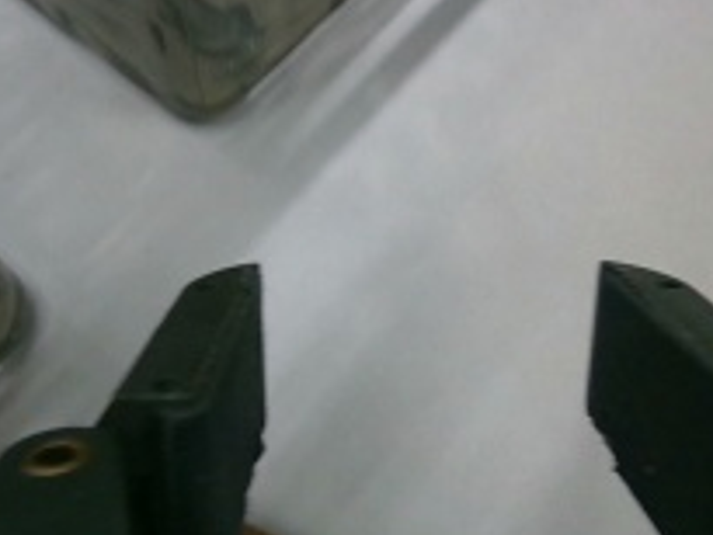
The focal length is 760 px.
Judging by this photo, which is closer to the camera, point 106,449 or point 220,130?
point 106,449

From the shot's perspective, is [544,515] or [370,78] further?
[370,78]

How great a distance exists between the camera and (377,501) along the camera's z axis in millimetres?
140

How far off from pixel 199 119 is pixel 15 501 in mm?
117

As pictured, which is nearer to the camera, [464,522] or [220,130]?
[464,522]

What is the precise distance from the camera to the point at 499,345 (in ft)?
0.503

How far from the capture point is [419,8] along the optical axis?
0.183 m

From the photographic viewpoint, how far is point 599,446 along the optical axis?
5.78 inches

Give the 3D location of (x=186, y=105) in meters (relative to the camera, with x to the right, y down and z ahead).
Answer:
(-0.036, -0.035, 0.162)

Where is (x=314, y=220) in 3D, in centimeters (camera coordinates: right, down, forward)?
(-0.9, -1.0, 16.1)

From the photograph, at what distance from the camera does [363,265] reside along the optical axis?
0.158 meters

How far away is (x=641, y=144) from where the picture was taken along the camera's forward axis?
174 mm

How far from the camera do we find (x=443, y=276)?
0.519 ft

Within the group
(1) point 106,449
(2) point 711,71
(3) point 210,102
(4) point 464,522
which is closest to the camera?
(1) point 106,449

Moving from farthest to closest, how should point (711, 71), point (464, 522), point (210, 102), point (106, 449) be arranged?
point (711, 71)
point (210, 102)
point (464, 522)
point (106, 449)

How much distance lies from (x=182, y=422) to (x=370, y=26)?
134 millimetres

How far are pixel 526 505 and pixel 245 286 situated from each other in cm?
7.7

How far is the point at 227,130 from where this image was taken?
0.167 m

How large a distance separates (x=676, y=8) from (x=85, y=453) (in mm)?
181

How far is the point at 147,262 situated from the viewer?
15.5 cm

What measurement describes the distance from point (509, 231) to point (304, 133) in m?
0.050

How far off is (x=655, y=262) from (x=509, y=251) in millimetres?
32

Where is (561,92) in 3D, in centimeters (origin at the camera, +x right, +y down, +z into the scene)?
(4.8, -4.1, 17.7)
